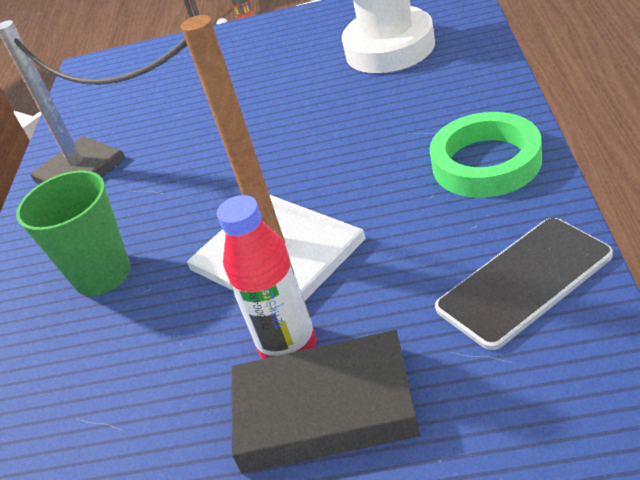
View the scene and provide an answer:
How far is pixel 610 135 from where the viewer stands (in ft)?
5.887

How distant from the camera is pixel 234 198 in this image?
0.586 meters

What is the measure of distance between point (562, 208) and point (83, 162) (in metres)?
0.542

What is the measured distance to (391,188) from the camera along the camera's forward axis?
798 millimetres

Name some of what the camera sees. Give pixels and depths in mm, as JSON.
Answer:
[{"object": "bottle", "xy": [263, 280], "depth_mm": 591}, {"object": "box", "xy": [321, 402], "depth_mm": 589}]

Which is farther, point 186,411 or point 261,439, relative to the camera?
point 186,411

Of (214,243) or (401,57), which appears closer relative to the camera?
(214,243)

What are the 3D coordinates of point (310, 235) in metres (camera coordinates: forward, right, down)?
(0.748, -0.009, -0.004)

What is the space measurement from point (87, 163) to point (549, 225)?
0.531 metres

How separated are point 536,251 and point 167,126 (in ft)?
1.652

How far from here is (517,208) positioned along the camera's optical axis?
73.5cm

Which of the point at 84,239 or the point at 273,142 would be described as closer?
the point at 84,239

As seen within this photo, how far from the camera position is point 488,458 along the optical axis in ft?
1.815

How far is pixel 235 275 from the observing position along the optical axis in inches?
23.28

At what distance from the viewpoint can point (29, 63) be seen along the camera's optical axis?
0.852 meters

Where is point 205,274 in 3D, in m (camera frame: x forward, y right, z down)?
(0.753, -0.108, 0.032)

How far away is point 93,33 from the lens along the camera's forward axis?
2853 millimetres

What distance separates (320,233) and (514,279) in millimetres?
186
